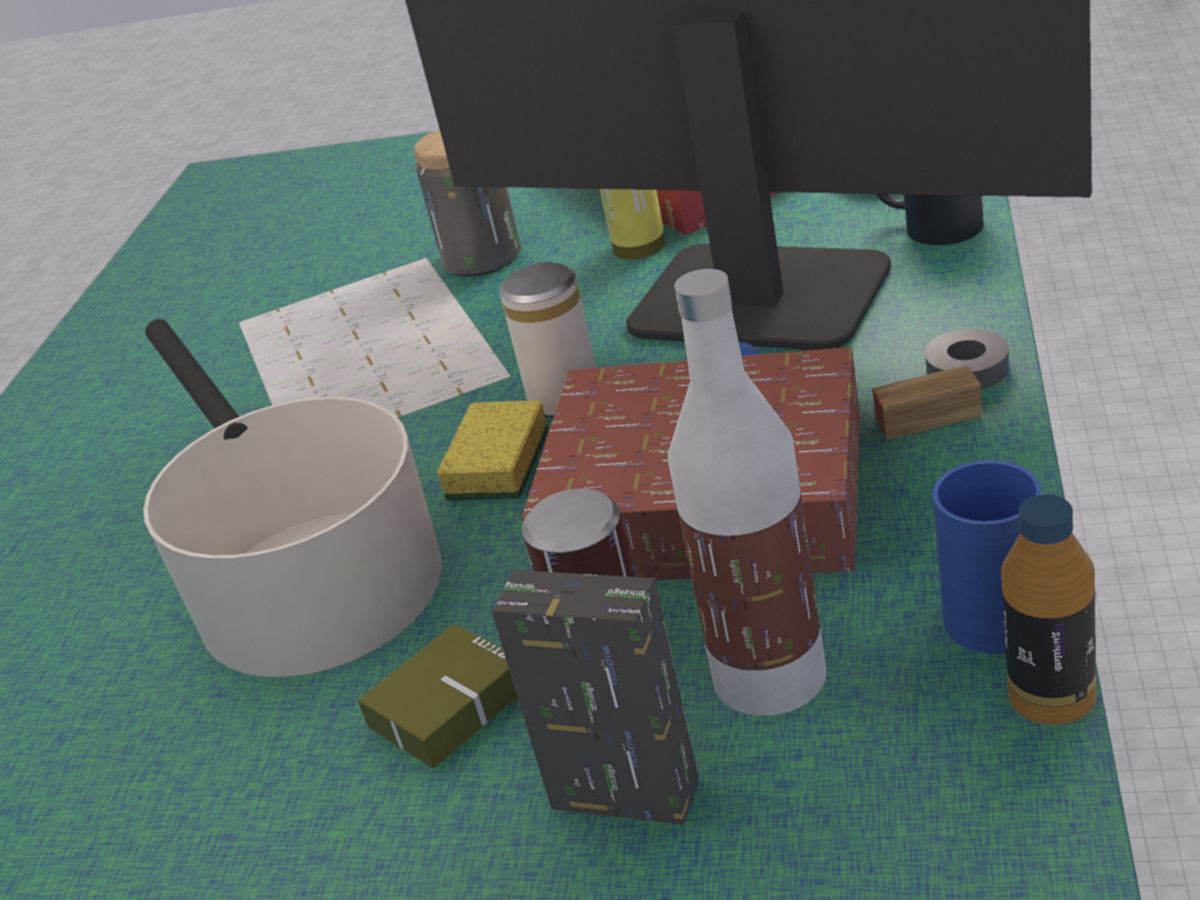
Between the jar at 465,216 and the box at 440,695, what's closest to the camera?
box
Which is further off, the spot at 621,648 or the spot at 464,271?
spot at 464,271
What distance is the spot at 999,657 from the camera at in centimetres? A rough figure will do.
99
From the camera, how far is the spot at 540,191 in centimetres? A rough figure will do.
173
the depth at the spot at 701,301 in centimetres? A rough figure will do.
84
how far apart the box at 440,695 and the jar at 465,216
Report lengths in centimetres. A rough figure will do.
66
Which of the two, the spot at 390,729 or the spot at 387,187, is further from the camera?
spot at 387,187
how far the spot at 540,191 from the spot at 621,648
Report lengths in centimetres. A rough figure will do.
97
